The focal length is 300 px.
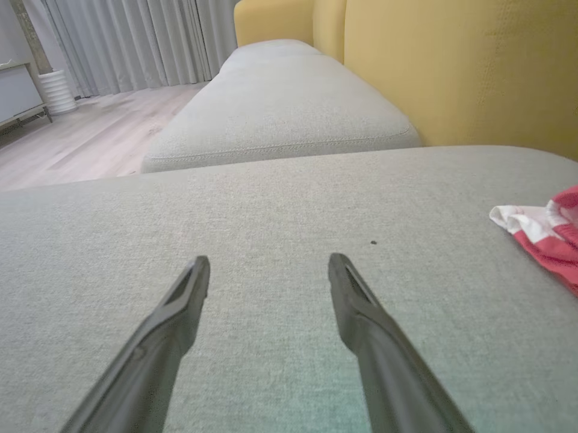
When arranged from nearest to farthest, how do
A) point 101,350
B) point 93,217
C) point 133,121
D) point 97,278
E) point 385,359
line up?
point 385,359 → point 101,350 → point 97,278 → point 93,217 → point 133,121

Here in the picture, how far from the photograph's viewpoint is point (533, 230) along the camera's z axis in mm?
206

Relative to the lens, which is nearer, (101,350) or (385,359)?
(385,359)

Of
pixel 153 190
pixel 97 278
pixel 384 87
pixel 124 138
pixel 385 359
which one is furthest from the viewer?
pixel 124 138

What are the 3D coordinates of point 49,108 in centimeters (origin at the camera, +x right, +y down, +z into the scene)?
(-221.9, -101.0, 260.8)

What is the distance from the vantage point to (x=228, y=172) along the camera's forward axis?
0.360m

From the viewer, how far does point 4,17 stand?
243.9 centimetres

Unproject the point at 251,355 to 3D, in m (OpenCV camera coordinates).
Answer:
(-0.020, 0.074, 0.151)

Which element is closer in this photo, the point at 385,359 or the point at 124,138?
the point at 385,359

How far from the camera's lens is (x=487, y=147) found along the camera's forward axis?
16.08 inches

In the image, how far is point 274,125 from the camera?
1.902 feet

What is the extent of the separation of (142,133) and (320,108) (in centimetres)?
166.4

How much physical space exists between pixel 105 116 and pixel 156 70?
118.3 cm

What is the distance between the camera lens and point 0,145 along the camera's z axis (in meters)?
2.038

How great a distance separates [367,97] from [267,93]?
239 millimetres

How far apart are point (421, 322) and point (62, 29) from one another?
14.242 ft

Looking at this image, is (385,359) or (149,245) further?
(149,245)

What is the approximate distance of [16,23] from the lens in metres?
2.570

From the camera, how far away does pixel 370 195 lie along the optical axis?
280 mm

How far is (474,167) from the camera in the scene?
1.085 feet

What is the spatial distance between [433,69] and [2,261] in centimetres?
69.4

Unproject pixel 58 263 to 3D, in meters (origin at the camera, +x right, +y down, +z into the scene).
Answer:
(-0.184, 0.037, 0.218)

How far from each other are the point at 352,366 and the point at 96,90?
4253mm
